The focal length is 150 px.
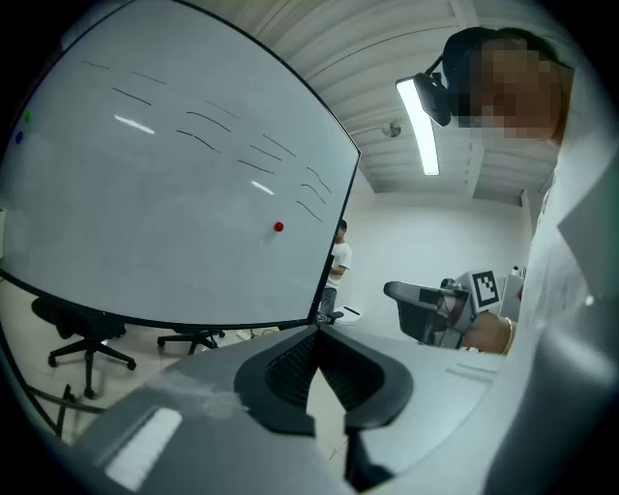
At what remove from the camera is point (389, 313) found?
1789mm

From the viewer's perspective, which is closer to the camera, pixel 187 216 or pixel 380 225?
pixel 187 216

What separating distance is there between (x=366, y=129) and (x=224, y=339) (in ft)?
9.218

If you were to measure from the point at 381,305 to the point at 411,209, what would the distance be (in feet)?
5.217

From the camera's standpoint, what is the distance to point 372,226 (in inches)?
93.08

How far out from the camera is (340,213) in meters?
0.644

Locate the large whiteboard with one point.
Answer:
(156, 194)

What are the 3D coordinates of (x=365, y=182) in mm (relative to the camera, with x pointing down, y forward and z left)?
(-1185, 2397, -956)

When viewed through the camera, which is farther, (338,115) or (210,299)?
(338,115)

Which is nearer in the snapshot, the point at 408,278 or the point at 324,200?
the point at 324,200

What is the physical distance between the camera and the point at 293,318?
0.552m

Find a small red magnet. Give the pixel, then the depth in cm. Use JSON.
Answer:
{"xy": [278, 226], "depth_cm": 43.3}

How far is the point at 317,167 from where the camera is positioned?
0.502 m

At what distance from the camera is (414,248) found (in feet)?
6.130

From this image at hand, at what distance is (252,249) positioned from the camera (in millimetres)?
394

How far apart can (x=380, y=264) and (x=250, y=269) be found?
2.108 meters

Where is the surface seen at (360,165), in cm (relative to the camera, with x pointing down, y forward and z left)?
(-134.9, 213.3, -79.3)

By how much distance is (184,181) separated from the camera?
0.243 metres

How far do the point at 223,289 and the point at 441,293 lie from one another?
46.3 cm
